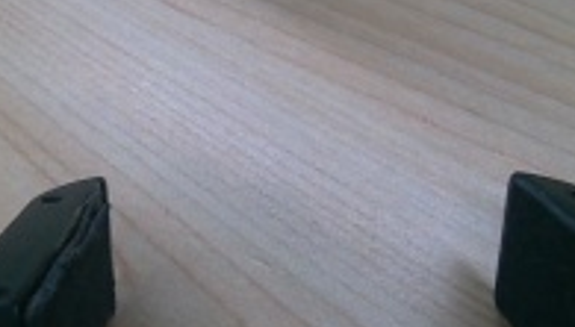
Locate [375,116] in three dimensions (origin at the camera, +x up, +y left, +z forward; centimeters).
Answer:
(0.9, -1.7, 12.6)

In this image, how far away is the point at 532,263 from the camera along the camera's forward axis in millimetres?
84

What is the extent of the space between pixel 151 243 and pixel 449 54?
0.237 ft

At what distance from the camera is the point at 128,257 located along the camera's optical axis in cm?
10.8

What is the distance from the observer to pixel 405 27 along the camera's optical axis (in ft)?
0.45

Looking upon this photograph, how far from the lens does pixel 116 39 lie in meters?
0.13

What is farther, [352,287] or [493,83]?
[493,83]

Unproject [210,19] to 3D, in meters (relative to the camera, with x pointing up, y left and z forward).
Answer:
(0.031, 0.017, 0.138)

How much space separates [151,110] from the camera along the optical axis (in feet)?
0.41

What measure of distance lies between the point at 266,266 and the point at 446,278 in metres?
0.03

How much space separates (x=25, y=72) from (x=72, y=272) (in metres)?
0.07

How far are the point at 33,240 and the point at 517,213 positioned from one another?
0.202 feet

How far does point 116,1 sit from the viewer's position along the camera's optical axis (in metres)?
0.14

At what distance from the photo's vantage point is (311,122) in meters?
0.12

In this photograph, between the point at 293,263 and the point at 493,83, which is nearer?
the point at 293,263

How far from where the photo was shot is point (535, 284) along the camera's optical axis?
8.3 centimetres

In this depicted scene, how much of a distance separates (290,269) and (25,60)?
0.232ft

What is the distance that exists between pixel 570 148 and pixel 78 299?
9.5 cm

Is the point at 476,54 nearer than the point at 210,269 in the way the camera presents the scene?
No

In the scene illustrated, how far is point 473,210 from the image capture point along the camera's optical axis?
0.381 feet

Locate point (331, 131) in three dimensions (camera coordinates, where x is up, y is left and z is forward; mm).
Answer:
(6, -8, 124)
